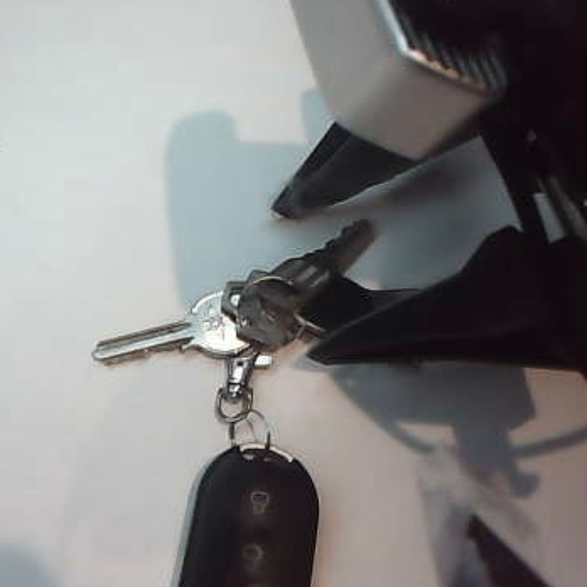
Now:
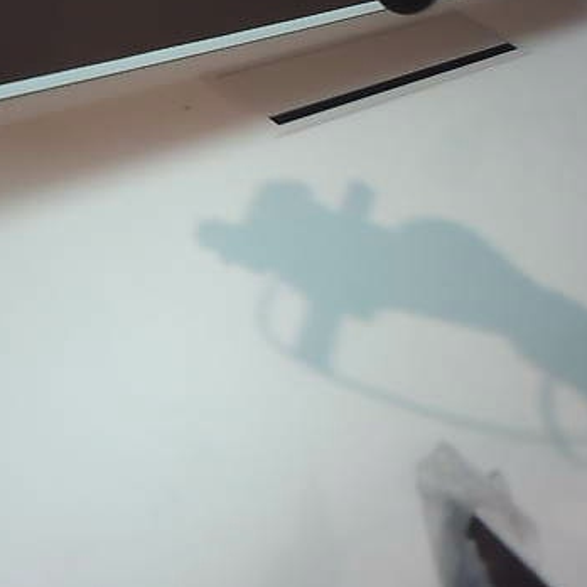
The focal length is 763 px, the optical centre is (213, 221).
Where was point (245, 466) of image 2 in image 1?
out of view
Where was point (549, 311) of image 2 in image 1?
out of view
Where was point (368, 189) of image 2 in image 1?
out of view
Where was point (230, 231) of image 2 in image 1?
out of view
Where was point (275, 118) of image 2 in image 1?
out of view
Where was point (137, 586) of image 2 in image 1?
[110, 17]
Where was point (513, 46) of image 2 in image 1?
out of view
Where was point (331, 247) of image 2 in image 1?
out of view
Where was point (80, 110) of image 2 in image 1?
out of view
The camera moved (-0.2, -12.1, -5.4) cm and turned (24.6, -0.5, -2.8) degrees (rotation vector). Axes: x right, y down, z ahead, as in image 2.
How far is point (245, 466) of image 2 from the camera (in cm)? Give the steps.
In image 1: out of view, so can't triangulate
Depth by eye ≈ 41.8 cm
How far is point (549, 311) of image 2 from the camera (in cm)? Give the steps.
In image 1: out of view, so can't triangulate
Depth by eye ≈ 54.8 cm
